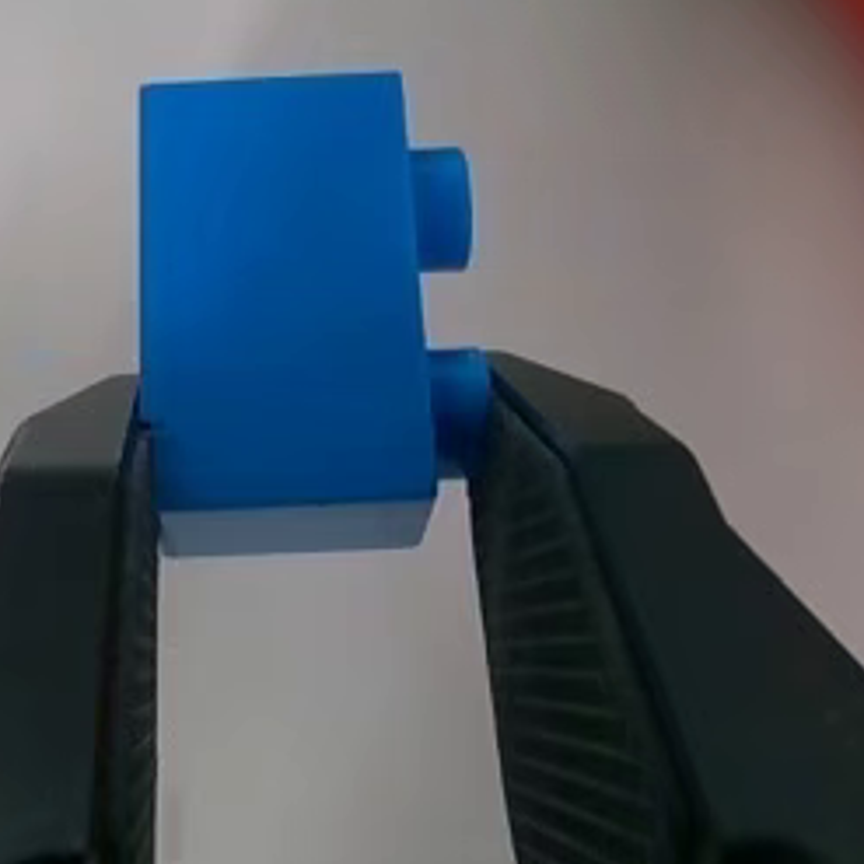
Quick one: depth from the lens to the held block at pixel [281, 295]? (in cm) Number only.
9.3
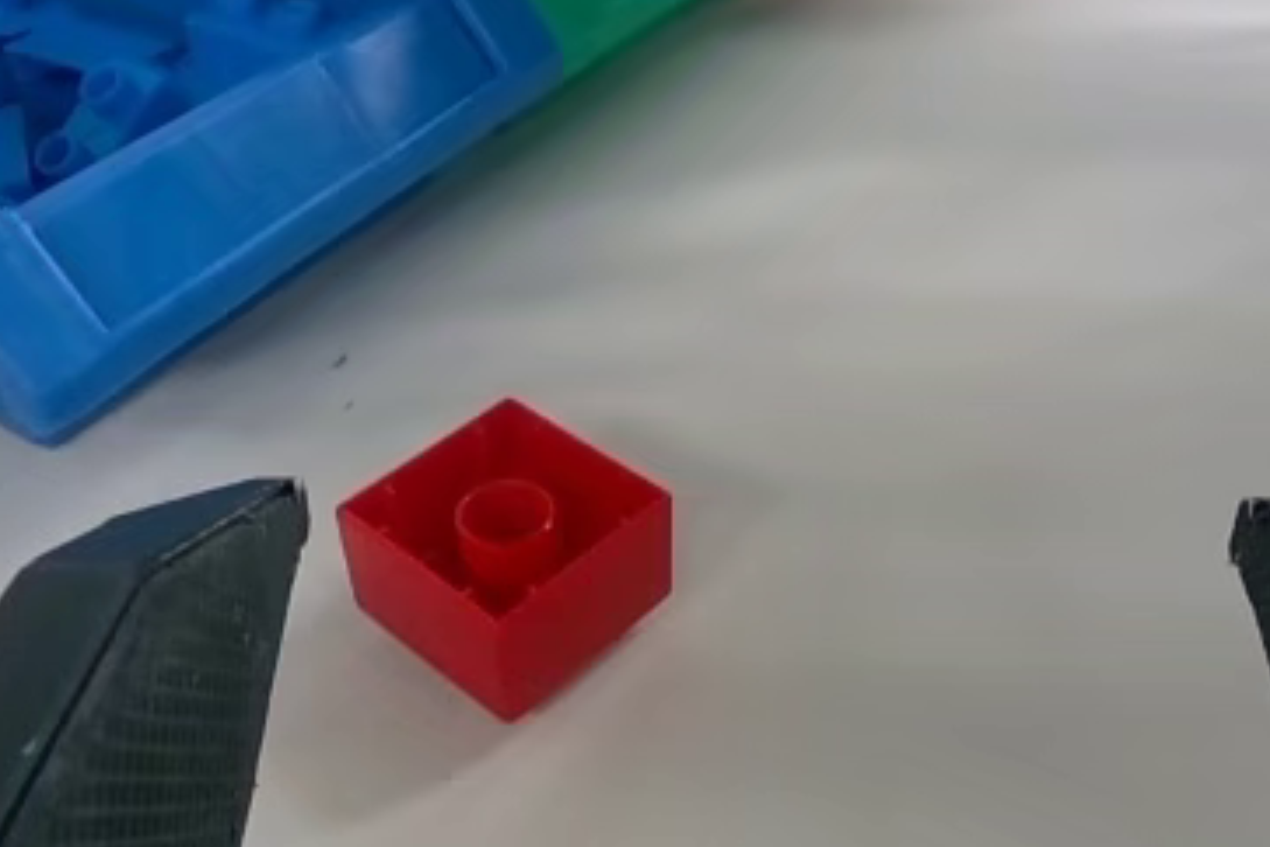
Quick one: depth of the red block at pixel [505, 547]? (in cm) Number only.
17.4
